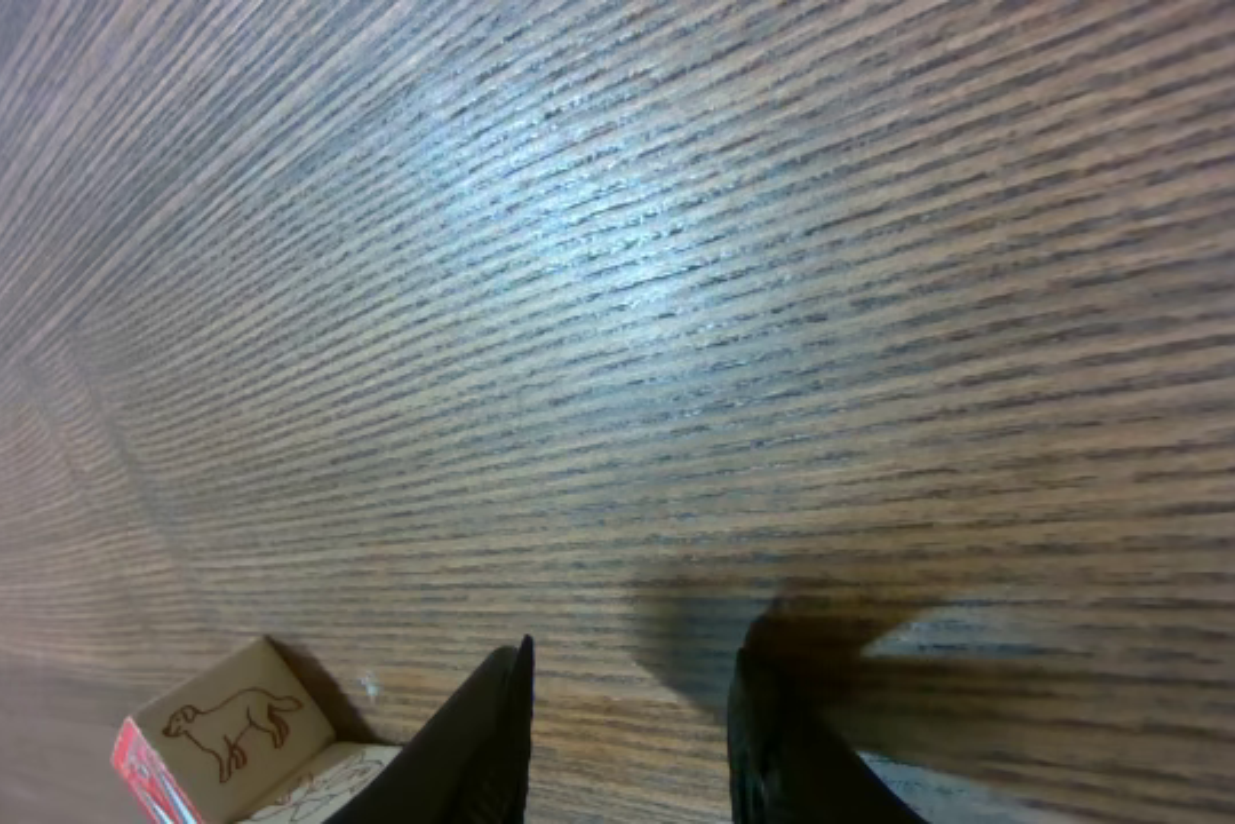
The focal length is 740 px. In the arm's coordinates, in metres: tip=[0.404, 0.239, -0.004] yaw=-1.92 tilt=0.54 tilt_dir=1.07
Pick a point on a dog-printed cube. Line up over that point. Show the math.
Dog-printed cube: at (232, 722)
Where the gripper would land: (663, 645)
Gap right in the picture ≈ -0.092 m
Gap up in the picture ≈ -0.046 m
Picture right, in the arm's axes = (cos(yaw), sin(yaw)) = (cos(-1.92), sin(-1.92)) = (-0.342, -0.940)
Picture up, in the arm's axes = (-sin(yaw), cos(yaw)) = (0.940, -0.342)
Move = gap right × picture right + gap up × picture up = -0.092 × (-0.342, -0.940) + (-0.046) × (0.940, -0.342) = (-0.012, 0.102) m
New position = tip + move = (0.404, 0.239) + (-0.012, 0.102) = (0.392, 0.341) m
Length of the move = √((-0.012)² + 0.102²) = 0.103 m
Already lined up (within 0.02 m)? 0.103 ≥ 0.02, so no
